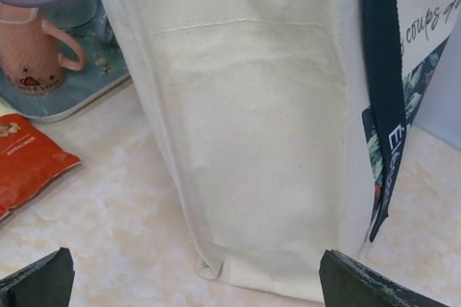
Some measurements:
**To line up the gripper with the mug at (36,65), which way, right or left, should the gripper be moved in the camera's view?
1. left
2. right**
1

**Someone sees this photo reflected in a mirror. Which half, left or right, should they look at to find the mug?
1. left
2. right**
2

